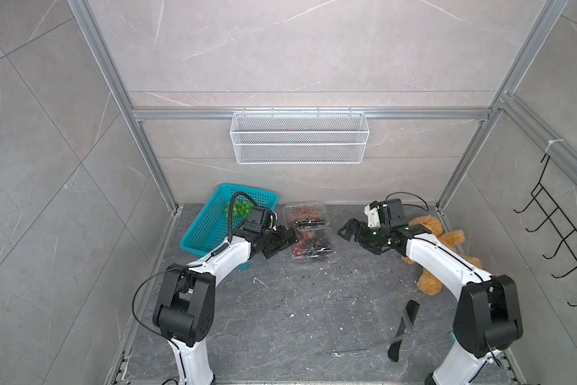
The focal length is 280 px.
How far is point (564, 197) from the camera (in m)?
0.715
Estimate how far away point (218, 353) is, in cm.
84.5
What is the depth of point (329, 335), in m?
0.877
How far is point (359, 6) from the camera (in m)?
0.723
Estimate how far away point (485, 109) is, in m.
0.940
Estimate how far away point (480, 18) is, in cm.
75.3
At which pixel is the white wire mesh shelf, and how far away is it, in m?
(253, 142), 0.955 m
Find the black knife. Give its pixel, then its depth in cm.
(412, 308), 94.7 cm
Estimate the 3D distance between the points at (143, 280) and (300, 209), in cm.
65.7
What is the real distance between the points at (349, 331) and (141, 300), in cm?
73.1
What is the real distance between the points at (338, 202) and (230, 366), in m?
0.776
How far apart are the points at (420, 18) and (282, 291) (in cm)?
89.0
